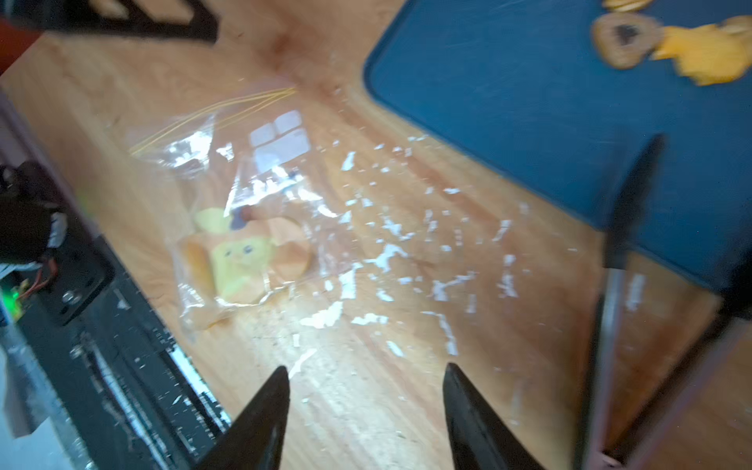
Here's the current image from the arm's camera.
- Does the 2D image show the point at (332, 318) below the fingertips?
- no
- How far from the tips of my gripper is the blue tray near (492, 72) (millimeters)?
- about 275 millimeters
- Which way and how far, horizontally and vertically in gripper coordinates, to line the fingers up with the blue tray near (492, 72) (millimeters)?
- 117 millimeters to the right, then 100 millimeters up
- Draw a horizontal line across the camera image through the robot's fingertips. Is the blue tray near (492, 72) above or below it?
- above
